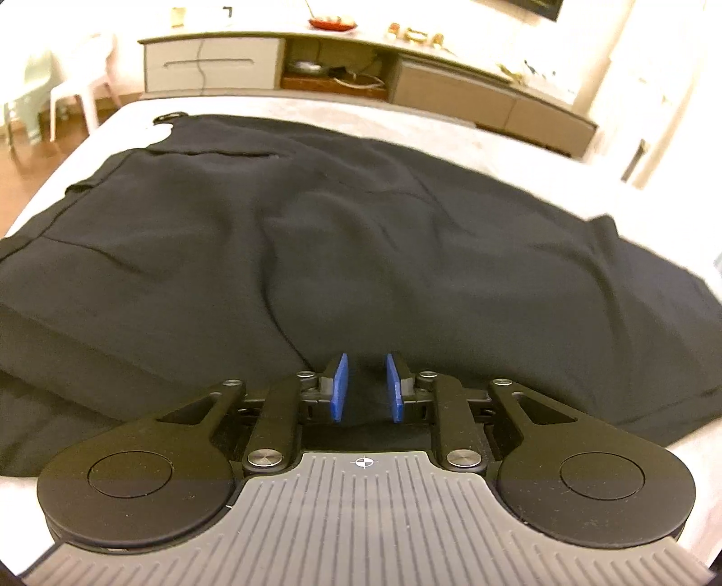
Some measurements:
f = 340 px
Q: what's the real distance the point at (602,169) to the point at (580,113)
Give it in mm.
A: Approximately 362 millimetres
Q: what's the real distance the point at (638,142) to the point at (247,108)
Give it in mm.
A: Approximately 2170 millimetres
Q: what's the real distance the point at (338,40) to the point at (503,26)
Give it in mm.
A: Approximately 951 millimetres
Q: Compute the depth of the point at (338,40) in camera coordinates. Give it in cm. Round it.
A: Approximately 114 centimetres
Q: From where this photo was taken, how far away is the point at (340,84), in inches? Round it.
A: Approximately 50 inches
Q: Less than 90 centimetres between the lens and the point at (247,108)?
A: Yes
